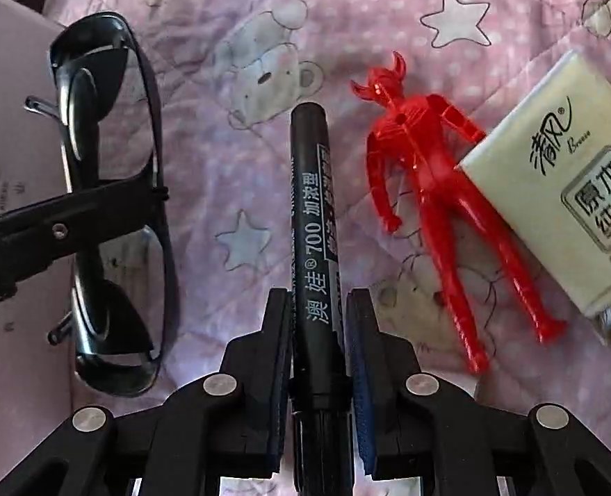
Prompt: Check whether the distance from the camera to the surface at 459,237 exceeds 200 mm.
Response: No.

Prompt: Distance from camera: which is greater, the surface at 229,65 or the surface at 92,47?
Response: Depth comparison of the surface at 229,65 and the surface at 92,47: the farther is the surface at 229,65.

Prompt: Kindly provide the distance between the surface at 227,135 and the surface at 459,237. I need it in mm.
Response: Measured in 3D, the distance from the surface at 227,135 to the surface at 459,237 is 115 mm.

